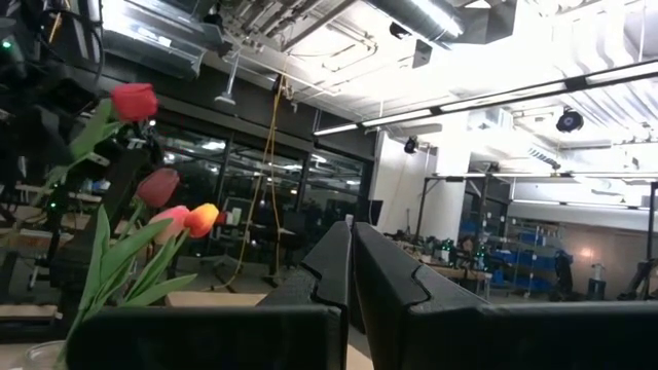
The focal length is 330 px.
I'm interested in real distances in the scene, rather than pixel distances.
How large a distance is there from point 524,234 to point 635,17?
3.244m

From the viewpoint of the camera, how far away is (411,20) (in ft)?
7.837

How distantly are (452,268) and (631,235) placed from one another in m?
3.035

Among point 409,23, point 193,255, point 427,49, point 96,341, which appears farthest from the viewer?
point 193,255

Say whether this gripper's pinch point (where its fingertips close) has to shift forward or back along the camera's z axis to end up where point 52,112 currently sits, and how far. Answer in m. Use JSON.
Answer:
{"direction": "forward", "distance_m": 0.291}

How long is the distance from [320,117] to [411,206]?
76.15 inches

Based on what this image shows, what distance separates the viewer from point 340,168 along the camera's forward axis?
524.1cm

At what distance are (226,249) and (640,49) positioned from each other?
4.567 m

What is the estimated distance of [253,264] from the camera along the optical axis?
14.545ft

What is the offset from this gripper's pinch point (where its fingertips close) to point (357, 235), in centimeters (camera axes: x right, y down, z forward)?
(-0.2, -0.3, -1.5)

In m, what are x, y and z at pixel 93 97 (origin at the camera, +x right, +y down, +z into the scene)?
(-0.314, -0.113, 0.442)

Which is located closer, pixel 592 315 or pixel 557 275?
pixel 592 315

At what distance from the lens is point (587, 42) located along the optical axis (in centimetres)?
253.1

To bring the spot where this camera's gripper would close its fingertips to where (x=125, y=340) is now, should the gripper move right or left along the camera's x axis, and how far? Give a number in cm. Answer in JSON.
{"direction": "left", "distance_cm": 3.2}

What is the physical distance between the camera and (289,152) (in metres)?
4.995

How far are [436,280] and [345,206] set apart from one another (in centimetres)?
518.5

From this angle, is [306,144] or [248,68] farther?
[306,144]

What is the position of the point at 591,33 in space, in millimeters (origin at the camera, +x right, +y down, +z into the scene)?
(2015, -1129, 2515)

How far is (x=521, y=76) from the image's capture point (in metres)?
3.100

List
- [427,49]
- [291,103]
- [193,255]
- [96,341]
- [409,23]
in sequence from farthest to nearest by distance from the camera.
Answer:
1. [291,103]
2. [193,255]
3. [427,49]
4. [409,23]
5. [96,341]

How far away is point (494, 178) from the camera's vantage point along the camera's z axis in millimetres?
5184

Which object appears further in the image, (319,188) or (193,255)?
(319,188)

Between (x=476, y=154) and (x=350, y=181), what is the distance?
199.9 cm

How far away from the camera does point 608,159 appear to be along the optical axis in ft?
14.501

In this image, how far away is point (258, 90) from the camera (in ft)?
16.017

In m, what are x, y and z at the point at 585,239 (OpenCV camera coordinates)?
(3.578, 0.812, 4.577)

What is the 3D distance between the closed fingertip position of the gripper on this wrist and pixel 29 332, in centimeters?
72.0
